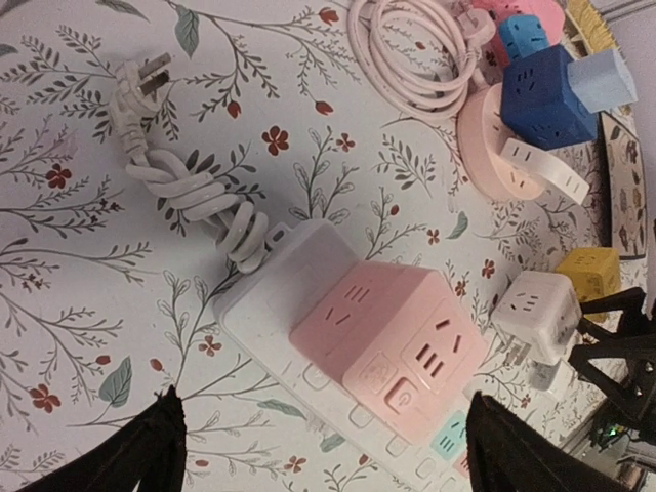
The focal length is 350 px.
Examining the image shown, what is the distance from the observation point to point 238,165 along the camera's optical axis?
0.624ft

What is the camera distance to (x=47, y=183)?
0.15 m

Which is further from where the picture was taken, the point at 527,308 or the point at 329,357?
the point at 527,308

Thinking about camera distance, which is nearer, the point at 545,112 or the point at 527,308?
the point at 545,112

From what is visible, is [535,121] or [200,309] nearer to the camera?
[200,309]

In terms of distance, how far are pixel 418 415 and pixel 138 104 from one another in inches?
7.63

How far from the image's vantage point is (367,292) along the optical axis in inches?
5.95

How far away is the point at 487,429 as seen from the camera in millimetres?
79

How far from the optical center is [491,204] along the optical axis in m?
0.27

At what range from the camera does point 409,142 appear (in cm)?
23.7

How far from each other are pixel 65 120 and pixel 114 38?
0.188 feet

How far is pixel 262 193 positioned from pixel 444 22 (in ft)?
0.69

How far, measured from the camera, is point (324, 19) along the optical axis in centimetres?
21.1

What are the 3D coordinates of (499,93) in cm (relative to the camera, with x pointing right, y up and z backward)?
(14.0, 11.9, -24.0)

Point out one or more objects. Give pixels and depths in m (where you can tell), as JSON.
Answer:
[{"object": "pink cube", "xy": [395, 343], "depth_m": 0.126}, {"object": "coiled pink cable", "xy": [415, 52]}, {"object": "strip", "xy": [269, 290], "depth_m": 0.166}]

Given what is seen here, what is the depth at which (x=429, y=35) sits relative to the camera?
0.25 metres

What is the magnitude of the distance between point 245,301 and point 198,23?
0.555 feet

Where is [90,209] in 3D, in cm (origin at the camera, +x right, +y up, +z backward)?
(-12.5, 1.7, -15.7)
